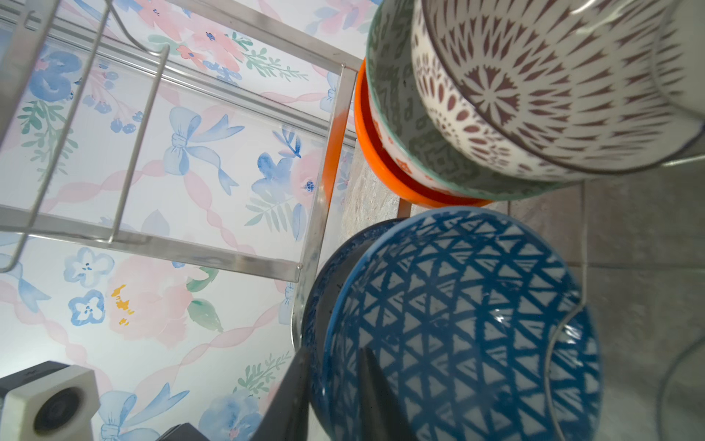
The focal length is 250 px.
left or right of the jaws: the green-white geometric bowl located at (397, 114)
right
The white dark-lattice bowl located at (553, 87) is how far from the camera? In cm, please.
approximately 12.0 cm
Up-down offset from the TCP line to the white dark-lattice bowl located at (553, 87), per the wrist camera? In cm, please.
up 8.8 cm
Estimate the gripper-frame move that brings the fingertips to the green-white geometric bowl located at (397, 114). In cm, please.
right 3.0 cm; up 7.8 cm; forward 5.6 cm
